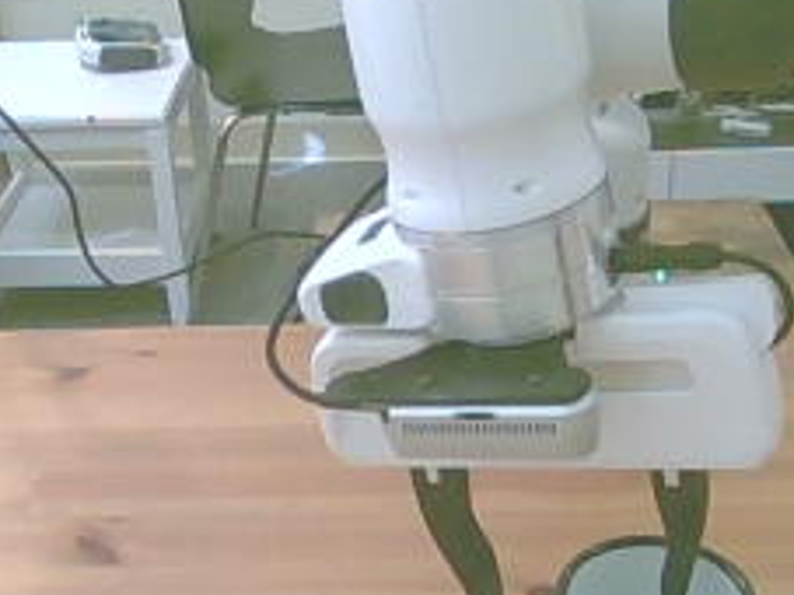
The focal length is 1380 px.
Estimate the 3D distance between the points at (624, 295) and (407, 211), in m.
0.094
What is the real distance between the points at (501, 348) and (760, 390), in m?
0.102
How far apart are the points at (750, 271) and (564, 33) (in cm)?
11.7
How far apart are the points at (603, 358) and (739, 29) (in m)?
0.135
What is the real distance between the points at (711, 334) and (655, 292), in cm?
2.9
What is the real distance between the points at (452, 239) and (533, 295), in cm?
3.8
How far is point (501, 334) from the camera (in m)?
0.533
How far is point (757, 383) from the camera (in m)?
0.536
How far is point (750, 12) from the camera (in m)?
0.512
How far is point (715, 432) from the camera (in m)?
0.551
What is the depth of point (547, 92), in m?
0.490
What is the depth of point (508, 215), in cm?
50.6
